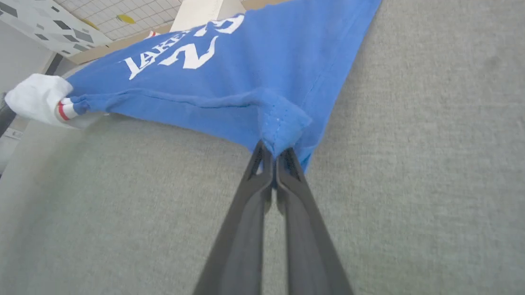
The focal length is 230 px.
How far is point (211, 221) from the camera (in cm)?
18.3
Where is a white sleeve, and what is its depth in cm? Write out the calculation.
Pixel: (37, 98)
Endpoints: (45, 123), (60, 76)
Apparent size = sqrt((60 - 45)^2 + (123 - 76)^2) = 49 px
Actual size: about 5.5 cm
Depth = focal length * actual size / apparent size = 230 * 5.5 / 49 = 25.8 cm
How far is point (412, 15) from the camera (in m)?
0.193
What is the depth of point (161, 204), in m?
0.212
